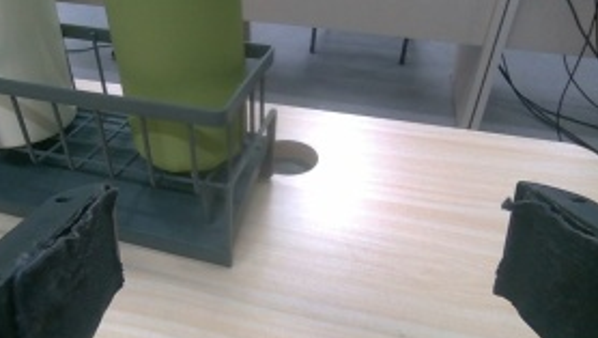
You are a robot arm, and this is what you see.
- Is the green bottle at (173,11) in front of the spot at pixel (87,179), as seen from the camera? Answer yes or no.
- Yes
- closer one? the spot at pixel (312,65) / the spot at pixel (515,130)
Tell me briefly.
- The spot at pixel (515,130).
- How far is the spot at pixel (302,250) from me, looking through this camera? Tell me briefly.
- It's roughly 291 mm from the lens.
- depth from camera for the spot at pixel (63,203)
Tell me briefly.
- Its depth is about 84 mm.
